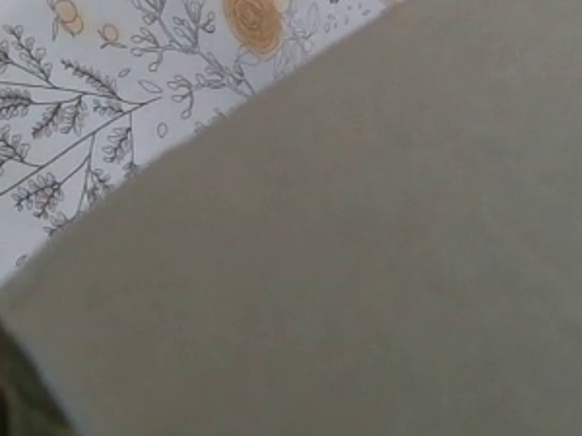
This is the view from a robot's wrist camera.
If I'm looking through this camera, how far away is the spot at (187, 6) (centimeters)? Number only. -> 31.1
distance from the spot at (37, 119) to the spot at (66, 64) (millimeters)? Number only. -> 26
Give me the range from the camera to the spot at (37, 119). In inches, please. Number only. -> 9.5
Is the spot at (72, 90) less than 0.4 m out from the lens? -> Yes
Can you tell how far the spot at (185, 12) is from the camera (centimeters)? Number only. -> 30.9
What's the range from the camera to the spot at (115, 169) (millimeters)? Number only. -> 264
